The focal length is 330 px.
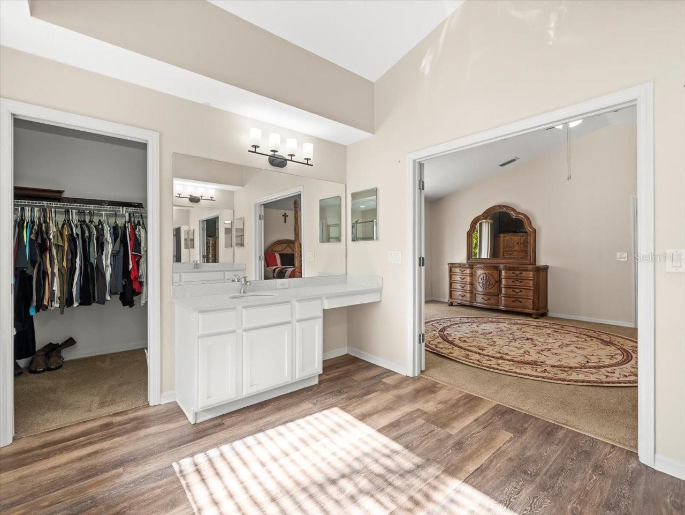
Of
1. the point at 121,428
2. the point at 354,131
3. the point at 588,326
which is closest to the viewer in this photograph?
the point at 121,428

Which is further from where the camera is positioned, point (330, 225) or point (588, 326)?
point (588, 326)

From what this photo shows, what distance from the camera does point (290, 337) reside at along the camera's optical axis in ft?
8.96

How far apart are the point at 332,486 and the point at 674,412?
187 cm

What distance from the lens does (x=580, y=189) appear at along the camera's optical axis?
5.70 m

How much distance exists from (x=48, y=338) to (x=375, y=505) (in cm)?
379

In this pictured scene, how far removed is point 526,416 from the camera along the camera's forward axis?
7.95 feet

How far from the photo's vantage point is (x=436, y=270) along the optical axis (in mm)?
7883

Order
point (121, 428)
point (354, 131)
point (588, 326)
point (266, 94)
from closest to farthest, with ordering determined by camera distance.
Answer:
1. point (121, 428)
2. point (266, 94)
3. point (354, 131)
4. point (588, 326)

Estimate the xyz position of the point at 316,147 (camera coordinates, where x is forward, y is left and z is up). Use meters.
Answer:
(3.56, 0.29, 1.19)

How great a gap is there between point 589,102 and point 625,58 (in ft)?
0.85

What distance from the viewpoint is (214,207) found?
2939 millimetres

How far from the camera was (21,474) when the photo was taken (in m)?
1.79

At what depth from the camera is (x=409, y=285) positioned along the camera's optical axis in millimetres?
3158

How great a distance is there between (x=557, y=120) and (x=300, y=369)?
104 inches

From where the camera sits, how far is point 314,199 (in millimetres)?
3568

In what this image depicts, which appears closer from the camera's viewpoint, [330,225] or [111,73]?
[111,73]

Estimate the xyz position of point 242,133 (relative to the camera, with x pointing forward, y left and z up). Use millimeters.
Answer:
(3008, 911, 1133)

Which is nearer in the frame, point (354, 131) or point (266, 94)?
point (266, 94)

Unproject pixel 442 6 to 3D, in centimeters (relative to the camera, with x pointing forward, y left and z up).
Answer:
(277, -84, 210)

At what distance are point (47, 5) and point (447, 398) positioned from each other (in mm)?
3661

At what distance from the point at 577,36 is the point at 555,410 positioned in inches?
102

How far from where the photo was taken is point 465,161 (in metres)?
5.76
